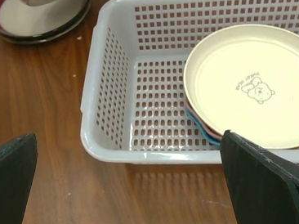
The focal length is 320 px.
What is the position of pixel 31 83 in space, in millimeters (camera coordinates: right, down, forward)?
(-202, -48, 538)

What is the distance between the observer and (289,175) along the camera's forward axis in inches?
3.71

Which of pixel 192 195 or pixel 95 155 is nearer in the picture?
pixel 95 155

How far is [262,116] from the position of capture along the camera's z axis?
420mm

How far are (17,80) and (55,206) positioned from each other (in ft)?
0.788

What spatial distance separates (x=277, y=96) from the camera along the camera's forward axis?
1.420 ft

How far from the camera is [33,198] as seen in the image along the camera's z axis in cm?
43.3

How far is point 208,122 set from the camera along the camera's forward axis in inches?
15.49

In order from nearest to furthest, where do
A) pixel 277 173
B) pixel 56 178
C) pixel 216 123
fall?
pixel 277 173, pixel 216 123, pixel 56 178

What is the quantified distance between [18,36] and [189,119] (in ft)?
1.099

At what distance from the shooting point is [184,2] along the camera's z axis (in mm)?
469

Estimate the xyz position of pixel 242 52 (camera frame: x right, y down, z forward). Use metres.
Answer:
(0.134, -0.086, 0.472)

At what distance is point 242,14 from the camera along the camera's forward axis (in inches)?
18.77

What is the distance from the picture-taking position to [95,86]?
39.5 cm

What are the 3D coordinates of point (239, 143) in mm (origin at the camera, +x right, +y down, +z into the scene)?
(35, 12, 128)

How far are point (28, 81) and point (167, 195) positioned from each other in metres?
0.305

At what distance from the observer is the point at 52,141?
47.6 centimetres

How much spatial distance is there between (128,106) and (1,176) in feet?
1.237

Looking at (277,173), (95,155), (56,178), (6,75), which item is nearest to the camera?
(277,173)

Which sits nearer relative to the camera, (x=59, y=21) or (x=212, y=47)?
(x=212, y=47)

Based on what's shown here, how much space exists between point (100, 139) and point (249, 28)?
271 millimetres

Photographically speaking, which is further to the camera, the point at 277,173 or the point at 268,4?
the point at 268,4

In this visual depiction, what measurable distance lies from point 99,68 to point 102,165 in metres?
0.136
